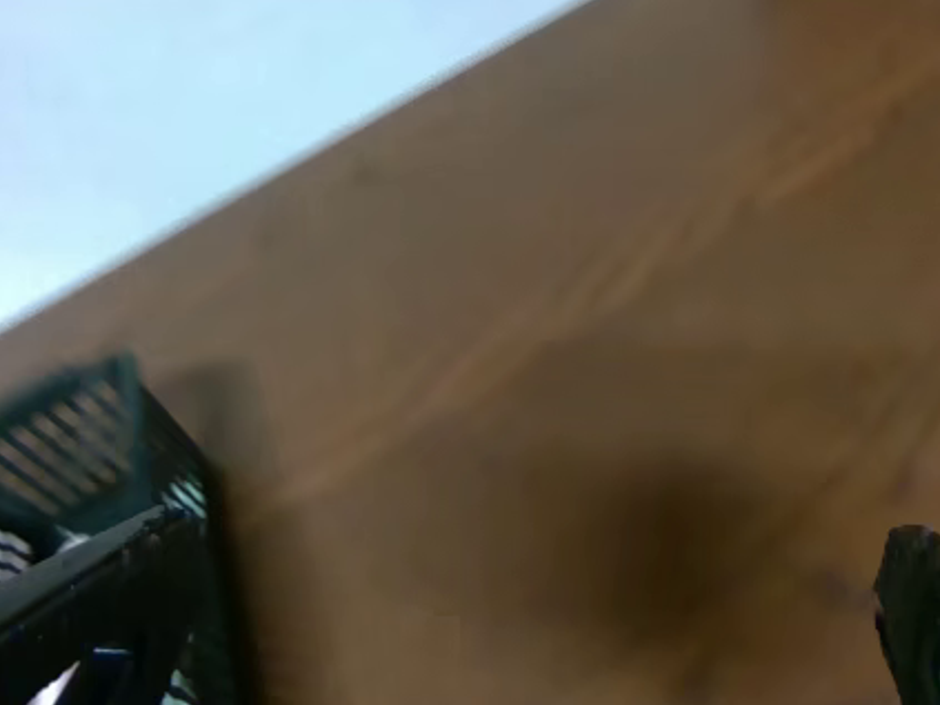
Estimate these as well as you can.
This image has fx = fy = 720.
Check the distance from my fingertips to the black basket at (81, 457). -> 404 millimeters
